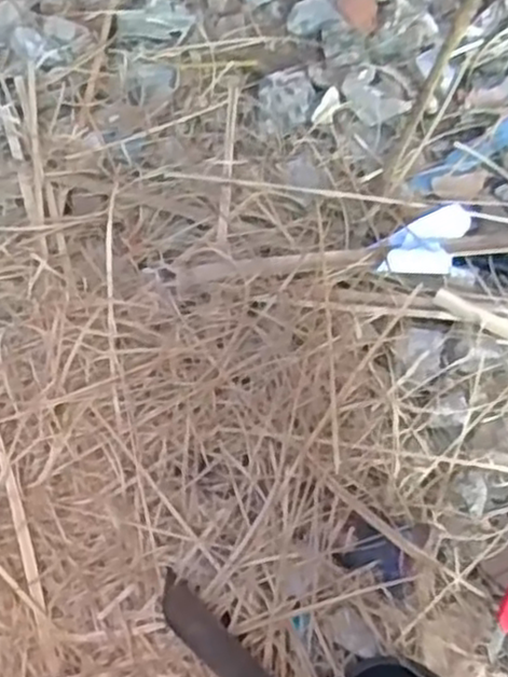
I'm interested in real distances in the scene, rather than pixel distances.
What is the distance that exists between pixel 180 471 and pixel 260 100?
2.047ft

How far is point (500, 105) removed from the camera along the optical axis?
1202 millimetres

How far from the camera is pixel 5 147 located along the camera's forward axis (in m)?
1.115

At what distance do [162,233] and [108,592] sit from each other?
0.471 meters

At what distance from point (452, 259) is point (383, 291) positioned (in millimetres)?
110

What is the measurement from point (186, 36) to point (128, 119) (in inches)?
8.47

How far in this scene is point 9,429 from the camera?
34.24 inches

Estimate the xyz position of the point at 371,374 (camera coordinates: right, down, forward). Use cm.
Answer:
(13.9, 4.3, 93.2)

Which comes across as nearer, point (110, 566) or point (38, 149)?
point (110, 566)

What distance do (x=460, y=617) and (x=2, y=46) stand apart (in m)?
1.054

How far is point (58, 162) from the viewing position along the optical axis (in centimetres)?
109.3

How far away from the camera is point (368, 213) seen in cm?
106.6

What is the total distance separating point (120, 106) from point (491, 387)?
66.9 cm

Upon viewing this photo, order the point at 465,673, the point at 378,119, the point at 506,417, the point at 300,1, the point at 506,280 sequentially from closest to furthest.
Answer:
the point at 465,673 → the point at 506,417 → the point at 506,280 → the point at 378,119 → the point at 300,1

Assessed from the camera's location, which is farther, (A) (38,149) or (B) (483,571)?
(A) (38,149)

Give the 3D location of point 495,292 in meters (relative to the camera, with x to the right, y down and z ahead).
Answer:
(0.306, -0.058, 1.005)

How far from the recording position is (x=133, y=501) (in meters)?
0.842

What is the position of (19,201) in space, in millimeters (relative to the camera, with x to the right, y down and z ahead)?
(-317, -186, 1059)

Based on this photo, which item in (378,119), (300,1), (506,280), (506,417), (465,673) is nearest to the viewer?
(465,673)

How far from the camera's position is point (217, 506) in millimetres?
836

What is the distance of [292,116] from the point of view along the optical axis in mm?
1186

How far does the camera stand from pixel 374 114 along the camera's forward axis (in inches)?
45.21

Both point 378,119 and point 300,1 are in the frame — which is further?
point 300,1
